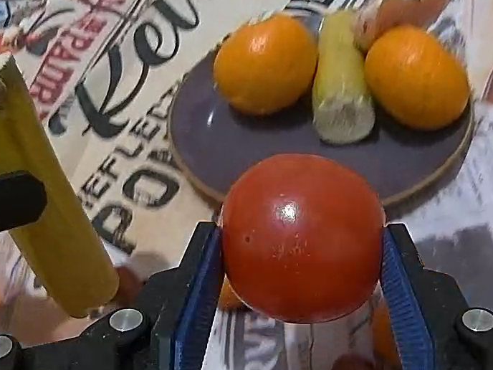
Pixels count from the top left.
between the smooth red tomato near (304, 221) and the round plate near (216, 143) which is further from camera round plate
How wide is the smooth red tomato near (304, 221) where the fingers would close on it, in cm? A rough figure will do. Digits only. 4
